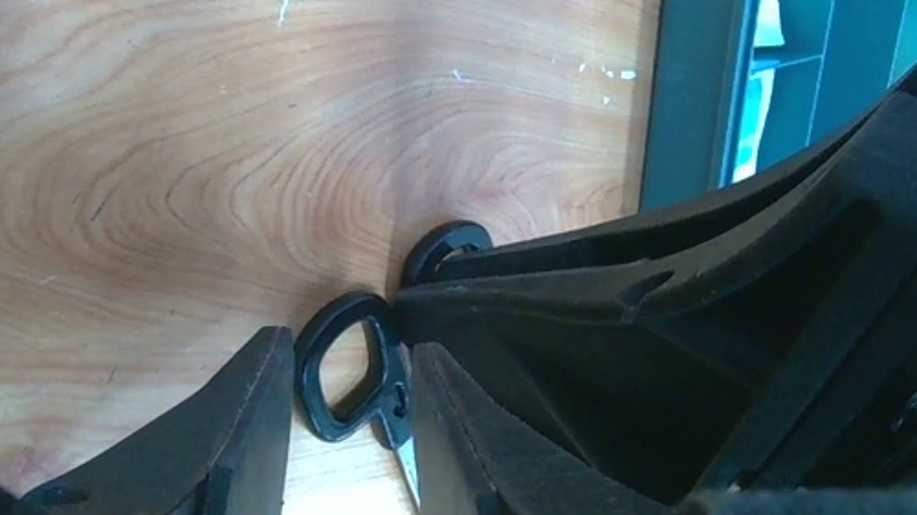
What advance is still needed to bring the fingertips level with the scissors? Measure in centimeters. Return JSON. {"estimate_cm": 1.4}
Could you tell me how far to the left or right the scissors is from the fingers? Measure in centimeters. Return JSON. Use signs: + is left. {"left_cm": -0.7}
